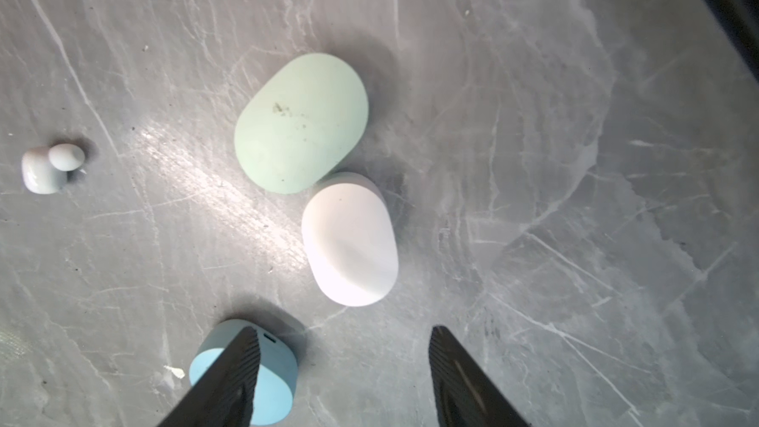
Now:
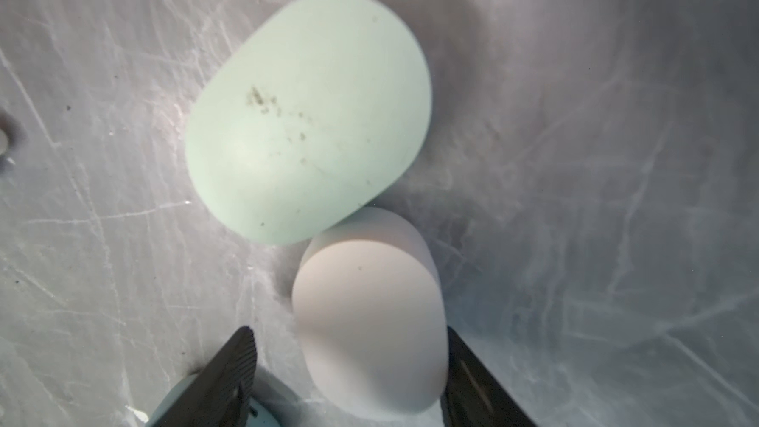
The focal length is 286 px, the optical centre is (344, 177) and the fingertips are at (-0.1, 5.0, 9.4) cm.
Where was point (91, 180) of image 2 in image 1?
[147, 178]
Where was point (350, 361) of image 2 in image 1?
[340, 260]
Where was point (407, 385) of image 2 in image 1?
[375, 276]
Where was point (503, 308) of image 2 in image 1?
[432, 230]
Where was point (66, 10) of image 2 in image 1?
[137, 65]
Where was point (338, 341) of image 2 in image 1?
[331, 247]
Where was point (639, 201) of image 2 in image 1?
[494, 151]
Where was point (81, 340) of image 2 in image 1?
[129, 312]
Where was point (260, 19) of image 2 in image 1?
[271, 65]
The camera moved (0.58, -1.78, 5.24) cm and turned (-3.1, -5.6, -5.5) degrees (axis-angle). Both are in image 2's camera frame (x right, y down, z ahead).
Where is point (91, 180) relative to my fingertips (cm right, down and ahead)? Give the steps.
In image 1: (147, 178)
Lens distortion: small
With the camera's turn undone = (147, 178) rotated by (3.1, 5.6, 5.5) degrees = (187, 146)
Disparity in x = 187 - 91 = 96 px
Pixels from centre = 187 - 344 = -157 px
Depth = (focal length × move right - pixels from centre × move ahead) / disparity = (286 × 0.58 - (-157) × 5.24) / 96 = (165.88 - (-822.68)) / 96 = 988.56 / 96 = 10.3 cm
Right of the camera = (x - centre x) × depth / focal length = (91 - 344) × 10.3 / 286 = -9.1 cm
Down from the camera = (y - centre y) × depth / focal length = (180 - 177) × 10.3 / 286 = 0.1 cm
From the fingertips = (right, down, depth) - fingertips = (-9.1, 0.1, 10.3) - (-0.1, 5.0, 9.4) = (-9.0, -4.9, 0.9) cm
Would closing now pinch that exact spot? no
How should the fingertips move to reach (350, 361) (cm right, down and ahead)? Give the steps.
In image 1: (340, 260)
Lens distortion: small
With the camera's turn undone = (340, 260) rotated by (3.1, 5.6, 5.5) degrees = (361, 244)
Disparity in y = 244 - 361 = -117 px
Pixels from centre = 244 - 177 = 67 px
Depth = (focal length × move down - pixels from centre × move ahead) / disparity = (286 × (-1.78) - 67 × 5.24) / (-117) = (-509.08 - 351.08) / (-117) = -860.16 / (-117) = 7.4 cm
Right of the camera ≈ 0.2 cm
Down from the camera ≈ 4.4 cm
From the fingertips = (right, down, depth) - fingertips = (0.2, 4.4, 7.4) - (-0.1, 5.0, 9.4) = (0.3, -0.6, -2.0) cm
Would closing now pinch that exact spot? maybe
